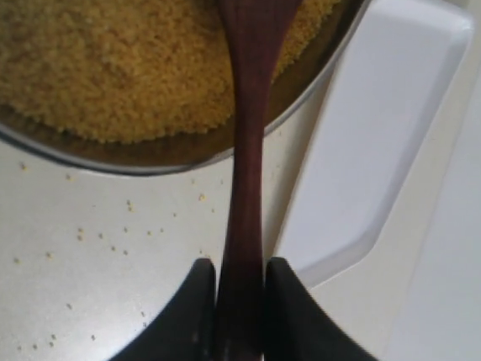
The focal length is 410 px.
Q: In the camera image, which side of the metal bowl at (x=179, y=153) is the hand on: right or left?
A: Right
Q: Is the gap between the gripper fingertips and the wooden spoon at (x=256, y=19) at most 3.3 cm, measured in a straight line? Reply YES or NO.
A: NO
Q: in the photo, does the metal bowl at (x=179, y=153) have to go down or up to get to the wooden spoon at (x=256, y=19)?
A: Up
